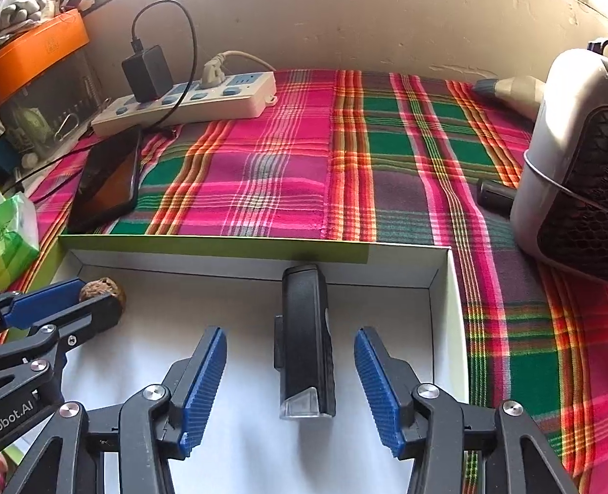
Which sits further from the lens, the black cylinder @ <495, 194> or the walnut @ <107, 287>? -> the black cylinder
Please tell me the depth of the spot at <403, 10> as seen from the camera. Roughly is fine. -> around 29 centimeters
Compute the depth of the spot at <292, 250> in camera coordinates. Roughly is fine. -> around 14 centimeters
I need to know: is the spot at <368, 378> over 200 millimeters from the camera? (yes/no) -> no
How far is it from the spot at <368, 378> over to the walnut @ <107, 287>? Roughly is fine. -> around 14 centimeters
